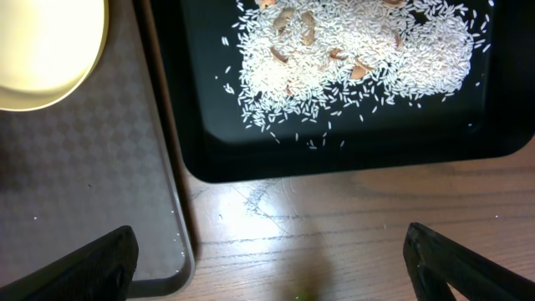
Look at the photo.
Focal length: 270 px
the black tray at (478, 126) sideways distance from gripper: Right 19 centimetres.
remaining TCP advance to the black tray: 15 centimetres.
